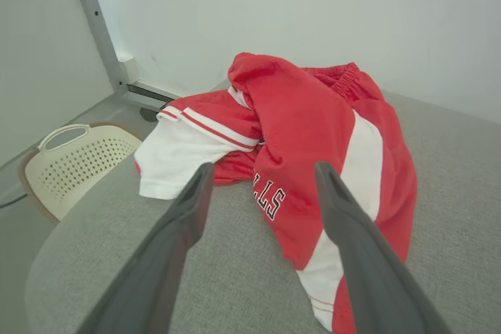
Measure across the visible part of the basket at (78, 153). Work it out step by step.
Actual size ≈ 26.5 cm
Edges: (31, 199), (112, 122)
Apparent size = √((112 - 31)² + (199 - 122)²) = 112 px
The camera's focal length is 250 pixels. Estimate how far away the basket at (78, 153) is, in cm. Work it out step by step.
Distance = focal length × actual size / apparent size = 250 × 26.5 / 112 = 59.2 cm
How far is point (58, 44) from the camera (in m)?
0.655
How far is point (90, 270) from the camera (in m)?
0.211
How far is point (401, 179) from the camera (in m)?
0.243
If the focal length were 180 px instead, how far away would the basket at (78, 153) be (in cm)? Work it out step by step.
Distance = focal length × actual size / apparent size = 180 × 26.5 / 112 = 42.6 cm
